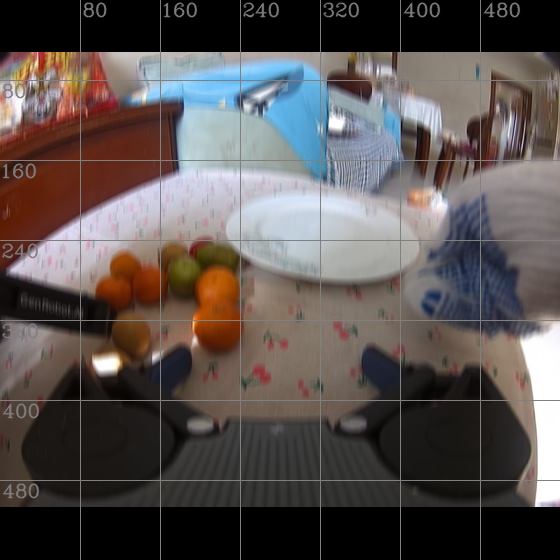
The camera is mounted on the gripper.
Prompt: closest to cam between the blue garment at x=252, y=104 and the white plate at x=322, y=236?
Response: The white plate

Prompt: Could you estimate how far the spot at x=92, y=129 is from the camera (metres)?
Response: About 0.284 m

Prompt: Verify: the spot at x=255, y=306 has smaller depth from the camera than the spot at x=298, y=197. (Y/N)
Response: Y

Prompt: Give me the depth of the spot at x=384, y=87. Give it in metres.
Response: About 1.662 m

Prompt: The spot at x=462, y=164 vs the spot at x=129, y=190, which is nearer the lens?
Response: The spot at x=129, y=190

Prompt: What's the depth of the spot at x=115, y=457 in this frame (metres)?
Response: About 0.039 m

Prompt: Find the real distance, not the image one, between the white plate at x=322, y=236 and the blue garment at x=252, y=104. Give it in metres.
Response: About 0.297 m

